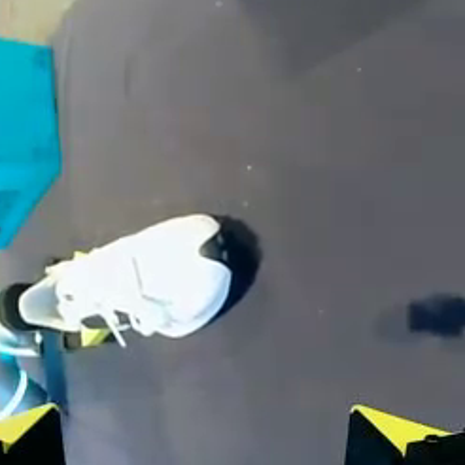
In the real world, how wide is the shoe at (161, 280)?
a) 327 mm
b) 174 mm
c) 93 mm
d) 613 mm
c
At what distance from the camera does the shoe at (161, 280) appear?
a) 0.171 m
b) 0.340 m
b
